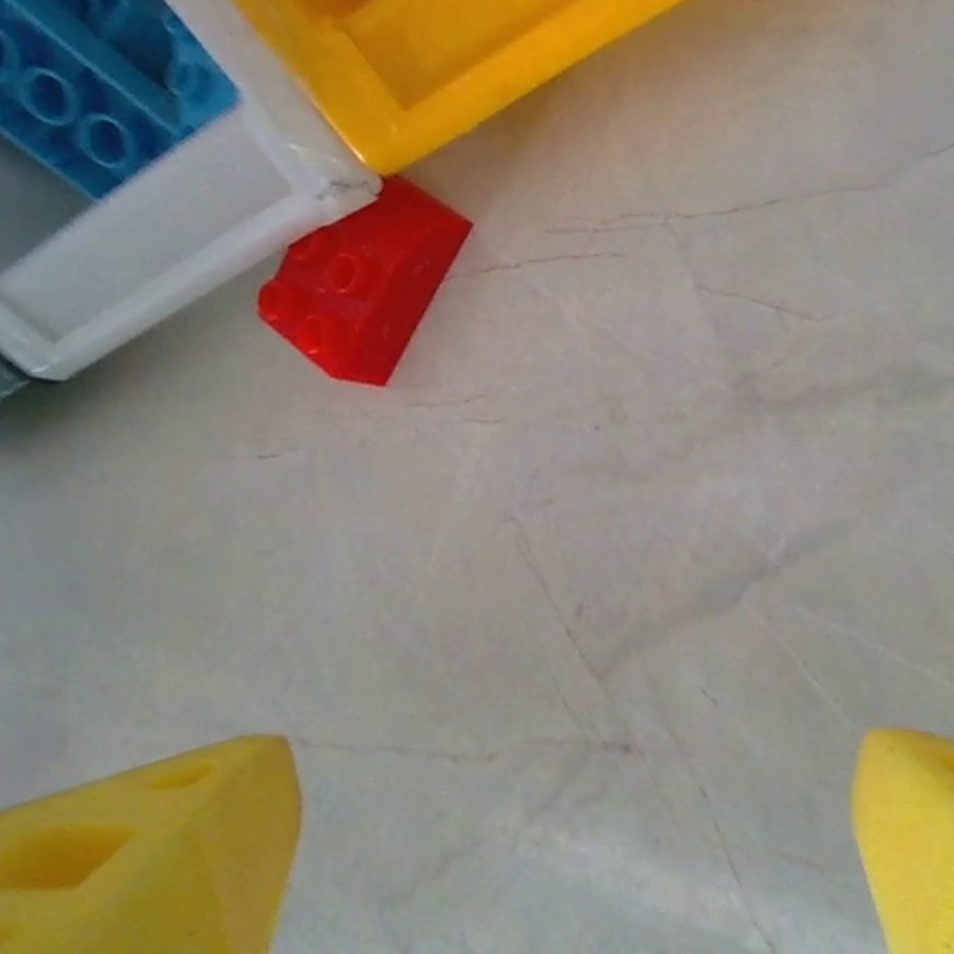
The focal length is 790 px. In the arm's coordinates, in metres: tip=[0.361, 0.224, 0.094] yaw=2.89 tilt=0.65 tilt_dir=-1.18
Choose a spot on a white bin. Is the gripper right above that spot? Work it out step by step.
White bin: at (151, 245)
Spot straight below the gripper: (729, 656)
Gap right in the picture ≈ -0.128 m
Gap up in the picture ≈ 0.097 m
Picture right, in the arm's axes = (cos(yaw), sin(yaw)) = (cos(2.89), sin(2.89)) = (-0.969, 0.249)
Picture up, in the arm's axes = (-sin(yaw), cos(yaw)) = (-0.249, -0.969)
Move = gap right × picture right + gap up × picture up = -0.128 × (-0.969, 0.249) + 0.097 × (-0.249, -0.969) = (0.100, -0.126) m
Goal = tip + move = (0.361, 0.224) + (0.100, -0.126) = (0.461, 0.098) m
Length of the move = √(0.100² + (-0.126)²) = 0.161 m
Lined up (within 0.02 m)? 0.161 ≥ 0.02, so no
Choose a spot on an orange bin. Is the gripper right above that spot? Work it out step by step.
Orange bin: at (451, 65)
Spot straight below the gripper: (729, 656)
Gap right in the picture ≈ -0.045 m
Gap up in the picture ≈ 0.122 m
Picture right, in the arm's axes = (cos(yaw), sin(yaw)) = (cos(2.89), sin(2.89)) = (-0.969, 0.249)
Picture up, in the arm's axes = (-sin(yaw), cos(yaw)) = (-0.249, -0.969)
Move = gap right × picture right + gap up × picture up = -0.045 × (-0.969, 0.249) + 0.122 × (-0.249, -0.969) = (0.013, -0.129) m
Goal = tip + move = (0.361, 0.224) + (0.013, -0.129) = (0.374, 0.095) m
Length of the move = √(0.013² + (-0.129)²) = 0.130 m
Lined up (within 0.02 m)? 0.130 ≥ 0.02, so no
